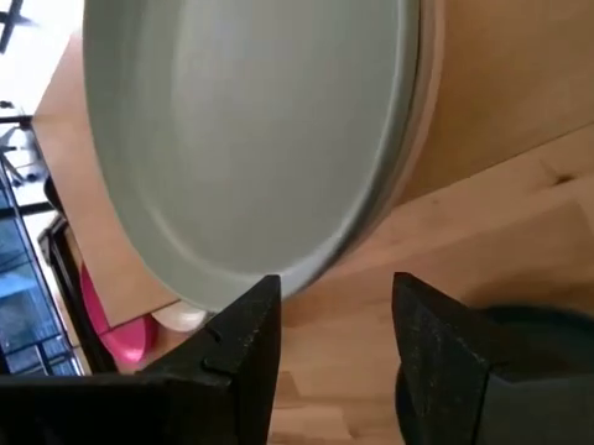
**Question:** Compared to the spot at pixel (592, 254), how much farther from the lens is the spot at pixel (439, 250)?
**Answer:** Around 0.060 meters

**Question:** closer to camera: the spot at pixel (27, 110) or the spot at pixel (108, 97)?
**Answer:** The spot at pixel (108, 97)

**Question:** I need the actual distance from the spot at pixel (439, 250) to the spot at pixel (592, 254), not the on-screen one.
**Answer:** Around 0.093 meters

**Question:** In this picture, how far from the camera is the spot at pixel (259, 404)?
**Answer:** Around 0.074 meters

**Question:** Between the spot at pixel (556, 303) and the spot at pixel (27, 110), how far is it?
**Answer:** Around 3.666 meters

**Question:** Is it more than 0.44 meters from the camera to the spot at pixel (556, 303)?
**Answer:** Nope

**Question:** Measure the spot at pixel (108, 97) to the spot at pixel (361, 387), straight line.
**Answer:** Around 0.317 meters

